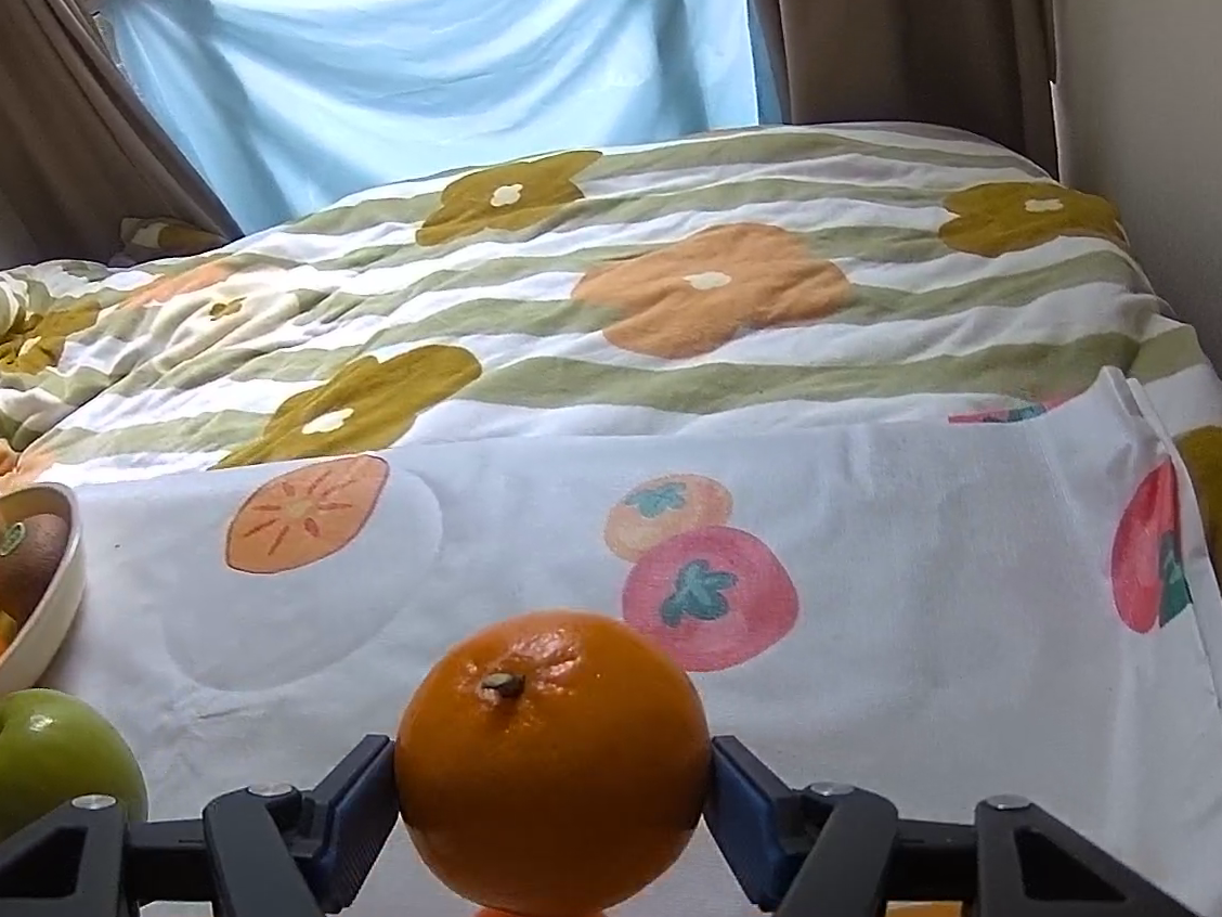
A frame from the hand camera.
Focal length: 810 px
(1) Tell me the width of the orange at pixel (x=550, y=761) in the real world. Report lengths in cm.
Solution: 5.0
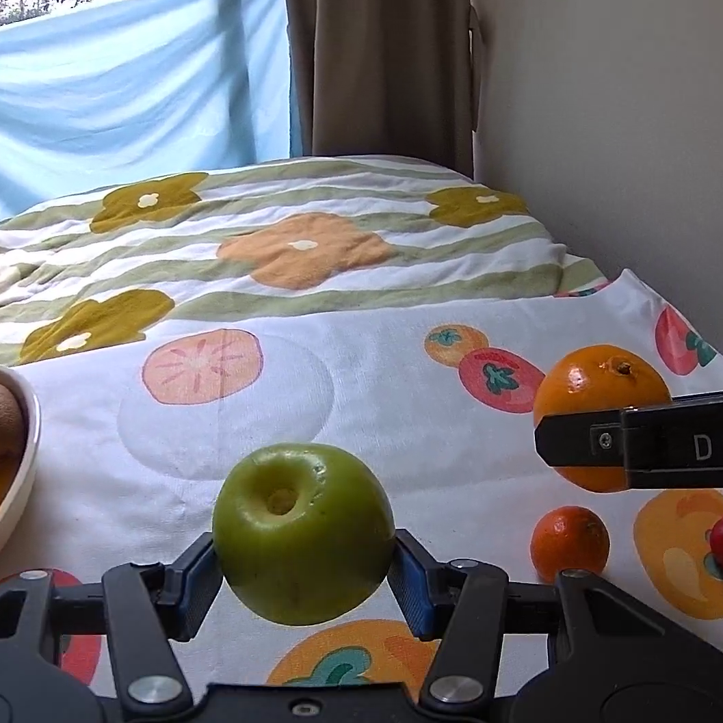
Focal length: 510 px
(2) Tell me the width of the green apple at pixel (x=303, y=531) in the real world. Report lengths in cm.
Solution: 4.6
